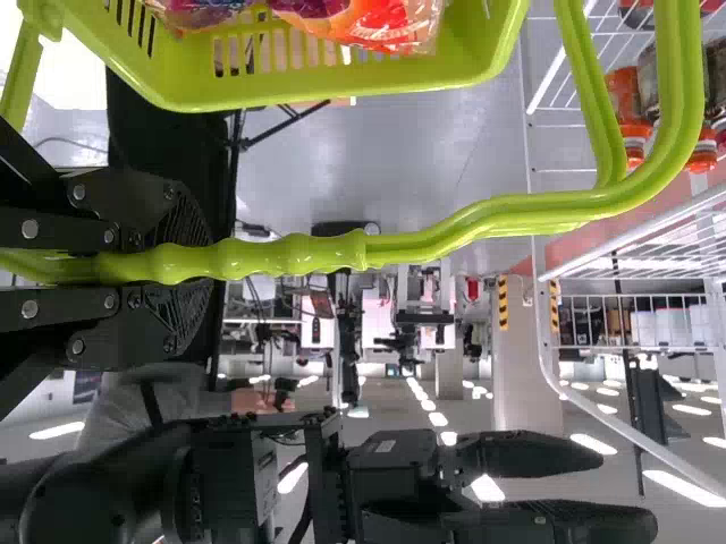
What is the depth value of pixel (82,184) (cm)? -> 13.1 cm
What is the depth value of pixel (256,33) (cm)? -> 34.3 cm
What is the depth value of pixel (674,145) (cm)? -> 16.2 cm
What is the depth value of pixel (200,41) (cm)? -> 34.8 cm
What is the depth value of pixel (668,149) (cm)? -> 16.2 cm
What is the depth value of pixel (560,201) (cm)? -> 17.4 cm
